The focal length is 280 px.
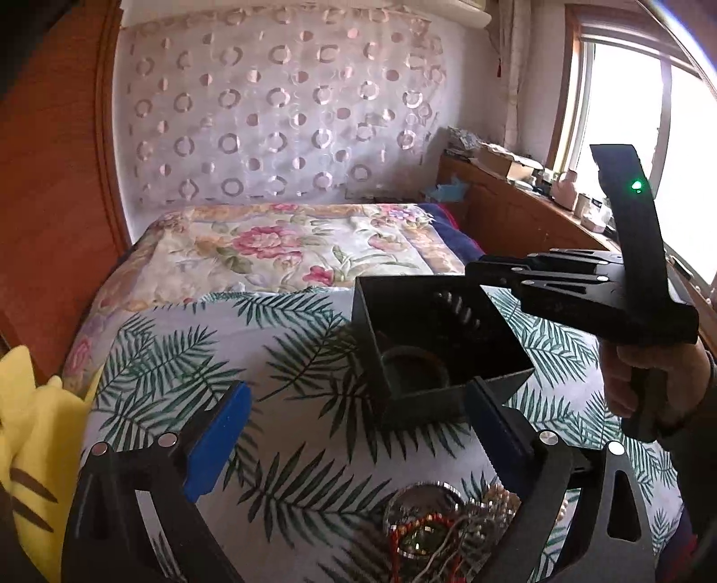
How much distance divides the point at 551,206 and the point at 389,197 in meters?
1.227

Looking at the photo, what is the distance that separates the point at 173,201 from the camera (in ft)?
5.170

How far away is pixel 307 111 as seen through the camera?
1.491m

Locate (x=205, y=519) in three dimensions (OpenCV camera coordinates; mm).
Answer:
(-106, 148, 125)

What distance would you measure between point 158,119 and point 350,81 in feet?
4.380

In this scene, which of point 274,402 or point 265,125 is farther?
point 265,125

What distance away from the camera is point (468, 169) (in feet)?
5.511

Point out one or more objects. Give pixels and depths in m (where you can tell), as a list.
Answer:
- beaded bracelet (460, 312)
- palm-leaf cloth (287, 449): 0.180 m
- yellow plush toy (32, 426)
- greenish bangle (412, 368)
- cluttered wooden cabinet (516, 211): 1.368 m
- open black box (365, 314): 0.214 m

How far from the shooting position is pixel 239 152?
153.6cm

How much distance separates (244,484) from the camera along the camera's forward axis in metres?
0.153

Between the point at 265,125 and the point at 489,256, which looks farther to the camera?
the point at 265,125

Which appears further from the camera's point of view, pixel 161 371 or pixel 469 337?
pixel 469 337

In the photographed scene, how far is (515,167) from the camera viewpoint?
1.354 meters

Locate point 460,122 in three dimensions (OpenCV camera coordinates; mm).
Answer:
(818, -1473, 1762)

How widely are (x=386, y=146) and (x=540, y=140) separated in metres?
1.161

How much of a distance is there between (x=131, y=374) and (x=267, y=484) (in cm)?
17.5

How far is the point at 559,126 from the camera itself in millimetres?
1194

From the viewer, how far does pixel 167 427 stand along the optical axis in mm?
170
